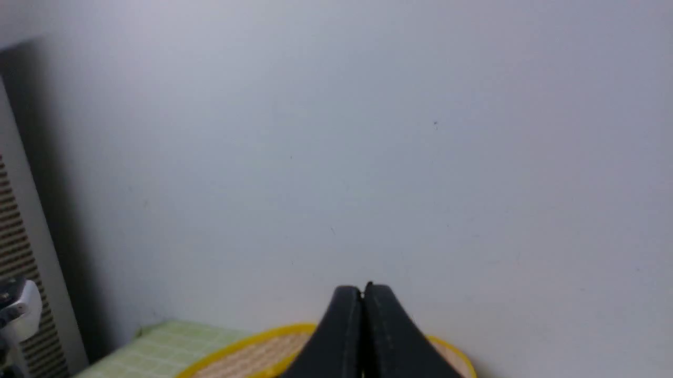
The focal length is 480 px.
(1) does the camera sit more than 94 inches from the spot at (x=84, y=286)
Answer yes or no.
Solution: no
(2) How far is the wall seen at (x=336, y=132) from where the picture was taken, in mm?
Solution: Approximately 744 millimetres.
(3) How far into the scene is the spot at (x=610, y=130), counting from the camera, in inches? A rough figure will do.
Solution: 22 inches from the camera.
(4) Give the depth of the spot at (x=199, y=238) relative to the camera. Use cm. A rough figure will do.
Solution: The spot at (x=199, y=238) sits about 100 centimetres away.
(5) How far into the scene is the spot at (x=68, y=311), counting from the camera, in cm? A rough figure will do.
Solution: 122 centimetres from the camera.
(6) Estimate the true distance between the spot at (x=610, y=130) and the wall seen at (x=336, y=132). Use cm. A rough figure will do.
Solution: The distance is about 37 centimetres.
